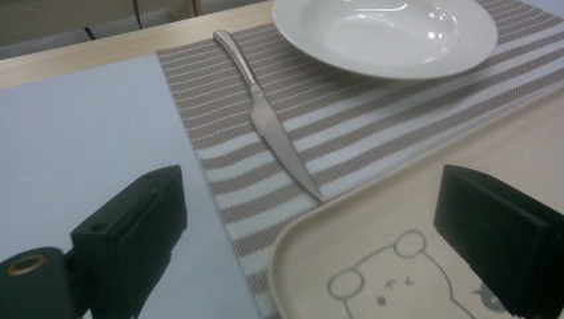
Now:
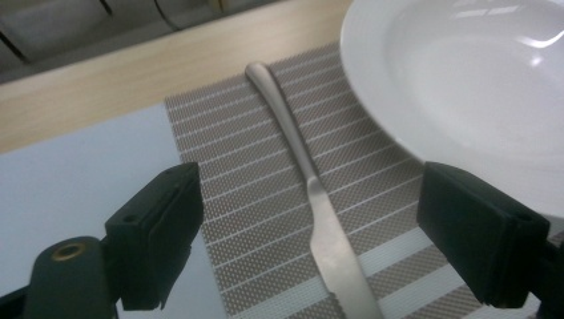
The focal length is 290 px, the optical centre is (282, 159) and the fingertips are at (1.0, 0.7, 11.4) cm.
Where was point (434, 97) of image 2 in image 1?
[336, 45]
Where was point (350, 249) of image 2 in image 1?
[276, 118]
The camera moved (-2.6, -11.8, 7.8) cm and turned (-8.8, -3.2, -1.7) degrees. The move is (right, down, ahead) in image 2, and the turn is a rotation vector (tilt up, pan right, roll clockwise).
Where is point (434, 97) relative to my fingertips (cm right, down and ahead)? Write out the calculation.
Same point in image 1: (336, 45)
Lens distortion: small
Without the rotation = (336, 45) rotated by (8.8, 3.2, 1.7) degrees = (362, -10)
Disparity in y = -10 - 97 = -107 px
Pixels from centre = -10 - 159 = -169 px
Depth = (focal length * move down - pixels from centre * move ahead) / disparity = (290 * (-11.8) - (-169) * 7.8) / (-107) = (-3422 - (-1318.2)) / (-107) = -2103.8 / (-107) = 19.7 cm
Right of the camera = (x - centre x) * depth / focal length = (434 - 282) * 19.7 / 290 = 10.3 cm
Down from the camera = (y - centre y) * depth / focal length = (97 - 159) * 19.7 / 290 = -4.2 cm
Offset = (right, down, depth) - fingertips = (10.3, -4.2, 19.7) - (1.0, 0.7, 11.4) = (9.3, -4.9, 8.3) cm
Is that point where the fingertips would close? no
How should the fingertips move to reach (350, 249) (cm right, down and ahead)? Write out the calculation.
Same point in image 1: (276, 118)
Lens distortion: small
Without the rotation = (276, 118) rotated by (8.8, 3.2, 1.7) degrees = (294, 71)
Disparity in y = 71 - 249 = -178 px
Pixels from centre = 71 - 159 = -88 px
Depth = (focal length * move down - pixels from centre * move ahead) / disparity = (290 * (-11.8) - (-88) * 7.8) / (-178) = (-3422 - (-686.4)) / (-178) = -2735.6 / (-178) = 15.4 cm
Right of the camera = (x - centre x) * depth / focal length = (350 - 282) * 15.4 / 290 = 3.6 cm
Down from the camera = (y - centre y) * depth / focal length = (249 - 159) * 15.4 / 290 = 4.8 cm
Offset = (right, down, depth) - fingertips = (3.6, 4.8, 15.4) - (1.0, 0.7, 11.4) = (2.6, 4.1, 4.0) cm
Is that point where the fingertips would close? no
